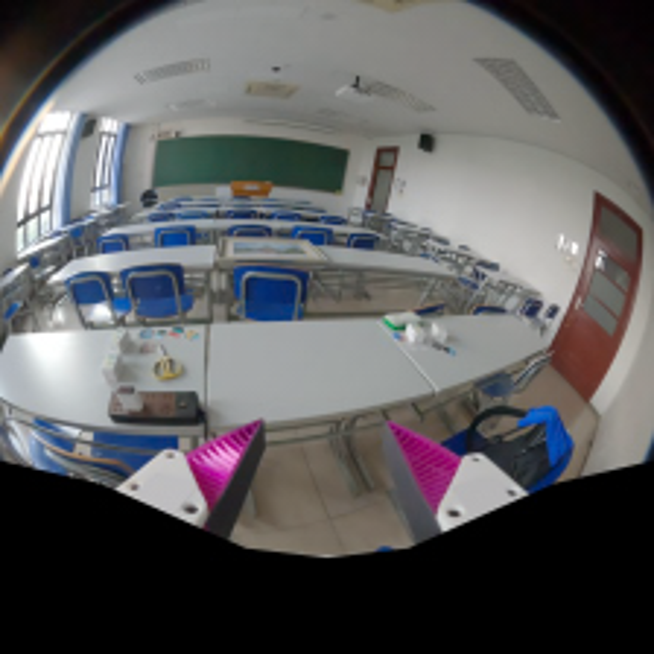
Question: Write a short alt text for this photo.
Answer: A fisheye view of a classroom with rows of desks and chairs, seen from behind a two-fingered gripper.

Question: How far apart, point to point, are the point at column 267, row 381 and the tabletop @ column 293, row 366?
Answer: about 9.2 cm

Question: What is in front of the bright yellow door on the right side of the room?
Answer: That door is reddish-brown, not yellow.

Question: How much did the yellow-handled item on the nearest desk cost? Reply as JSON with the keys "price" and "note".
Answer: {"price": null, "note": "The photo doesn't show what it cost."}

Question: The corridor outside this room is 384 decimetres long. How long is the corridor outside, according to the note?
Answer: The note says the corridor is 384 decimetres long.

